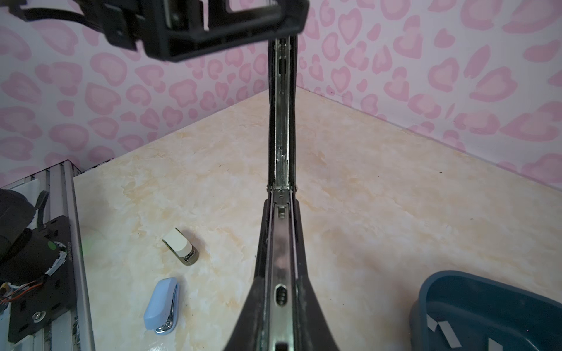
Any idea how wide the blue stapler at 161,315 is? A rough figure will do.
4 cm
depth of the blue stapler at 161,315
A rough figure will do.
24 cm
